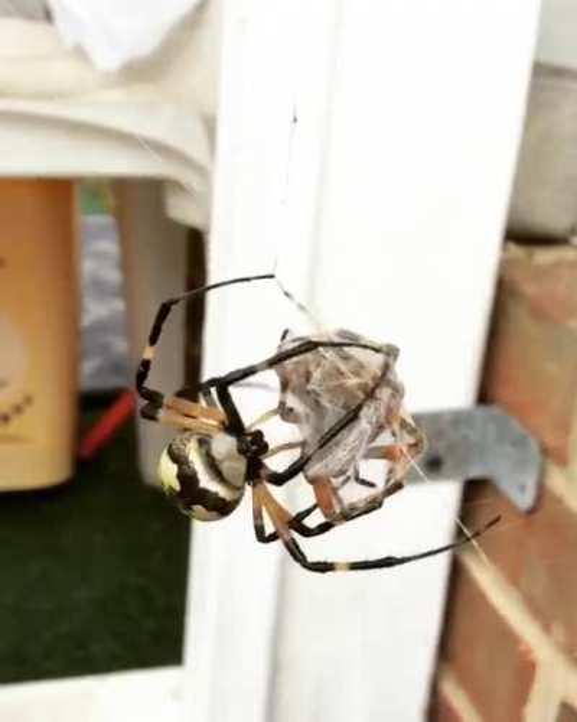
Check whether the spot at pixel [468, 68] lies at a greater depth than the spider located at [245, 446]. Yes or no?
Yes.
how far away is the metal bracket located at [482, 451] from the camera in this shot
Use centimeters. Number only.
58.4
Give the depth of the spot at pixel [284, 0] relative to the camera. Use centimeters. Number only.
53.7
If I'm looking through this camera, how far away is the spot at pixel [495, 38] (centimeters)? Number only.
54.2
